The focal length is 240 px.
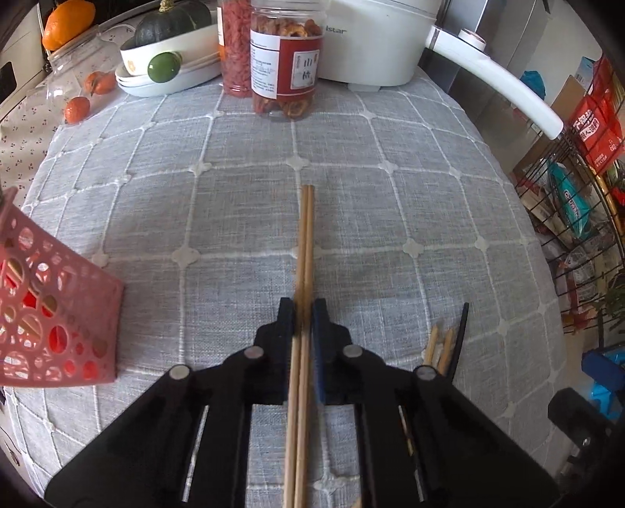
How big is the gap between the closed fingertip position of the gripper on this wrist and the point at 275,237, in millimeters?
44

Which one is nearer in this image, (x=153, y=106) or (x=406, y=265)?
(x=406, y=265)

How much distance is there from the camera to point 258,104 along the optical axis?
0.182 metres

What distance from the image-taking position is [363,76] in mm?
203

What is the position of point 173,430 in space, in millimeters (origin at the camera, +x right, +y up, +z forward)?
(-35, -50, 43)

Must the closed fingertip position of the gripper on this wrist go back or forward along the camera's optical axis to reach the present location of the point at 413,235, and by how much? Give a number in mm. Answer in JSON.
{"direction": "forward", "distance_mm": 21}

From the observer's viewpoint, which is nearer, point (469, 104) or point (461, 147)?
point (461, 147)

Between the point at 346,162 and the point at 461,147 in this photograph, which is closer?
the point at 346,162

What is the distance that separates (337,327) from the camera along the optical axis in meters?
0.097

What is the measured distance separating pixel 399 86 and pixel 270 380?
33.3 cm

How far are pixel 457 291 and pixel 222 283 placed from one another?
0.494ft

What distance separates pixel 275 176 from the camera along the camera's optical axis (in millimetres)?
162

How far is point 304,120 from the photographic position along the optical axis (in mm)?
192

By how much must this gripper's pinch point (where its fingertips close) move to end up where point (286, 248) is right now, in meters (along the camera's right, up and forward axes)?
(-0.009, 0.033, 0.010)

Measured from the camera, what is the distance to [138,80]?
165 millimetres

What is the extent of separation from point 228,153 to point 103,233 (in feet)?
0.374

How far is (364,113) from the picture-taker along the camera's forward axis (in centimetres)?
20.4

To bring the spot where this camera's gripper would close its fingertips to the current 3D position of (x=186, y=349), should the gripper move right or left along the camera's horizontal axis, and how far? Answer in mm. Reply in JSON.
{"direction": "left", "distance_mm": 62}

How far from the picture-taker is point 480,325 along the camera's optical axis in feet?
0.414

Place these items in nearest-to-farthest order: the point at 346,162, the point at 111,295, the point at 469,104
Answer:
the point at 111,295
the point at 346,162
the point at 469,104

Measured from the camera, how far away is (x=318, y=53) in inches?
5.47

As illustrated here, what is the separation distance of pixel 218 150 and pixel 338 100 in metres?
0.133

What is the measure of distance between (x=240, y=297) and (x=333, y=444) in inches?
3.82

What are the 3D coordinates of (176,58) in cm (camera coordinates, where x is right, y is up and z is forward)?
(-10.8, 16.1, 13.7)

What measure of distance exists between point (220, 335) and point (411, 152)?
205mm

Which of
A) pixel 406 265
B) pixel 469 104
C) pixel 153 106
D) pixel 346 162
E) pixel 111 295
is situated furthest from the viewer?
pixel 469 104

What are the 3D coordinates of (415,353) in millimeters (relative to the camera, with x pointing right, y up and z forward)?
(66, -63, 119)
